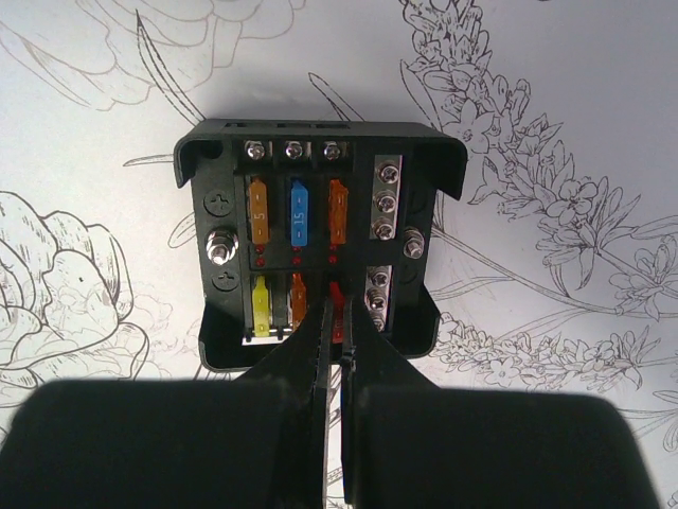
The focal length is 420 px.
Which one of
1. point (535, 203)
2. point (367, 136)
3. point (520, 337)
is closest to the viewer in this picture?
point (367, 136)

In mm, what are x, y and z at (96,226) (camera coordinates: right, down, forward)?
(-92, -11, 154)

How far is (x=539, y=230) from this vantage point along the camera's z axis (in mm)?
187

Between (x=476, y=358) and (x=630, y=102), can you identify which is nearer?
(x=630, y=102)

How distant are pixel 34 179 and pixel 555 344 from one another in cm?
24.5

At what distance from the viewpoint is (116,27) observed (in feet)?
0.420

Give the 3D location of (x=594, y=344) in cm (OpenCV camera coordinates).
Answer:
(13.8, 4.8, 22.5)

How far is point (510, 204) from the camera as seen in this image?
0.585ft

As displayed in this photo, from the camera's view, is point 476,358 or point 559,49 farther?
point 476,358

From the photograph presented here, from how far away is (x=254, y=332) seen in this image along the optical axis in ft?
0.505

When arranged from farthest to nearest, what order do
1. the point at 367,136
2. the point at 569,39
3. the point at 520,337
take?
the point at 520,337
the point at 569,39
the point at 367,136

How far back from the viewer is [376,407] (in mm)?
39

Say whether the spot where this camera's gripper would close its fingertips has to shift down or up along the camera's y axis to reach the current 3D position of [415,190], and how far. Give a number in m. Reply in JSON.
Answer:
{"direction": "up", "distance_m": 0.042}

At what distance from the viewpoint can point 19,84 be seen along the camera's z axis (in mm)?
131

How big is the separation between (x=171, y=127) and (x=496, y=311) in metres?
0.164

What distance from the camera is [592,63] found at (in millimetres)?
157

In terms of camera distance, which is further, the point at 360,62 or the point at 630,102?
the point at 630,102

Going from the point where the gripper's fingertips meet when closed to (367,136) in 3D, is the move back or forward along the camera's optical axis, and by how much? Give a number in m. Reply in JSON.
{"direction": "back", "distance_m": 0.023}

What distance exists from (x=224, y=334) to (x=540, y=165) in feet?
0.474

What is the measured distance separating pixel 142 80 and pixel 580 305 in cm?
21.8

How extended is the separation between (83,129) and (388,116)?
0.348 ft

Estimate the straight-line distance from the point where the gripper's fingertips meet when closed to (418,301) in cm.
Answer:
4.1

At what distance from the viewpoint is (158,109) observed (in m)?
0.140

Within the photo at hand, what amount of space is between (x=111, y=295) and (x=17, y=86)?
0.079 m

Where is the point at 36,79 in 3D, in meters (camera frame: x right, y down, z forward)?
(-0.097, -0.056, 0.131)

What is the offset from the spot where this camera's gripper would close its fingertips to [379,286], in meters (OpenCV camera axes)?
(0.020, -0.007, 0.009)

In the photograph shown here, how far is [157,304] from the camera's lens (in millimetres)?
172
